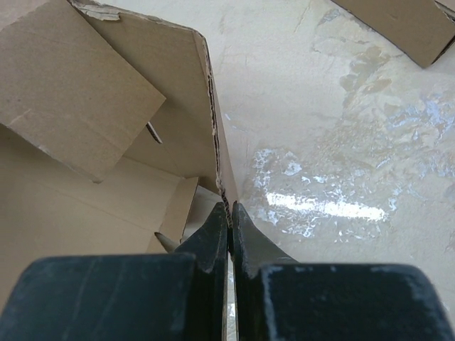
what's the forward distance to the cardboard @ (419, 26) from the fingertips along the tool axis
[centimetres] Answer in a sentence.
The fingertips would come level with the cardboard @ (419, 26) after a forward move of 17.7 cm.
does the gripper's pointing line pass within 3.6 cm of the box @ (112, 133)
No
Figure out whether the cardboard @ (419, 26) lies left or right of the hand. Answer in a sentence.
Compared with the jaws, the cardboard @ (419, 26) is off to the right.
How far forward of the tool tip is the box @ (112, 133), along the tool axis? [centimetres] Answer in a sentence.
Only counting the approach direction, the box @ (112, 133) is forward of the fingertip plane by 1.0 cm.
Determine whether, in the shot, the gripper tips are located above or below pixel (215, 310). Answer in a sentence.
In the shot, the gripper tips are above pixel (215, 310).
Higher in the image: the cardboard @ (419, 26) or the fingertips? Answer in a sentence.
The cardboard @ (419, 26) is higher in the image.
